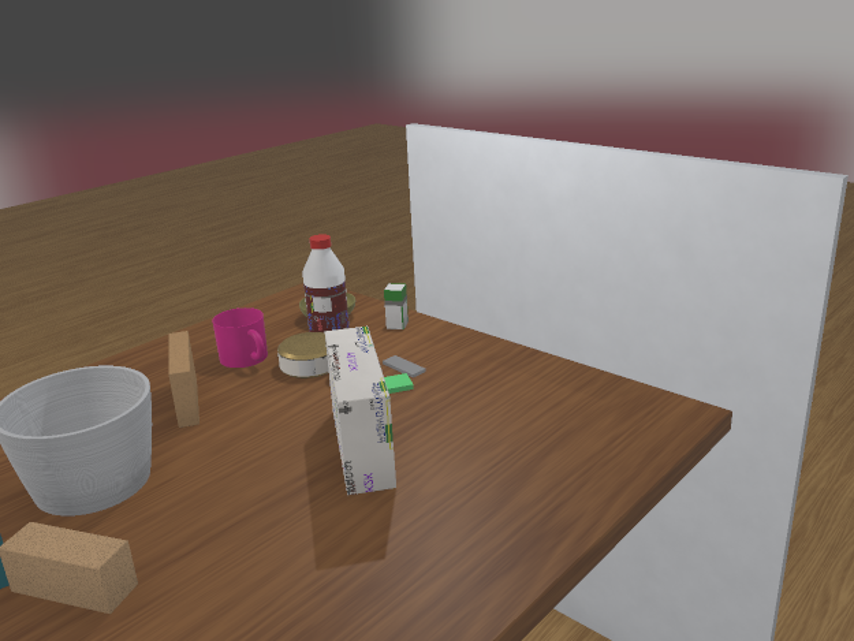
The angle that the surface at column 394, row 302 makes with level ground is 90°.
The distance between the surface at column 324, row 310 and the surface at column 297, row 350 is 8 centimetres.
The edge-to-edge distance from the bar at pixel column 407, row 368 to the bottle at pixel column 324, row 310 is 9 centimetres.
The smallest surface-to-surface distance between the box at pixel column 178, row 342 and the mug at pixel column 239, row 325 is 5 centimetres.
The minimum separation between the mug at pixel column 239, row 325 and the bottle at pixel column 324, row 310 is 6 centimetres.
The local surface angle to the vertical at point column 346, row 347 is 90°.
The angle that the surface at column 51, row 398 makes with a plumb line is 8°.
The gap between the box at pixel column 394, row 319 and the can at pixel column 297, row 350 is 11 centimetres.
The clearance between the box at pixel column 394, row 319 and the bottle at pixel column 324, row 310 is 6 centimetres.
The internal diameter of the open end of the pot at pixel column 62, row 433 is 15 centimetres.
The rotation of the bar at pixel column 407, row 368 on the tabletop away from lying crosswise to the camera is 46°.
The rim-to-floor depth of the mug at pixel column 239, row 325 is 6 centimetres.
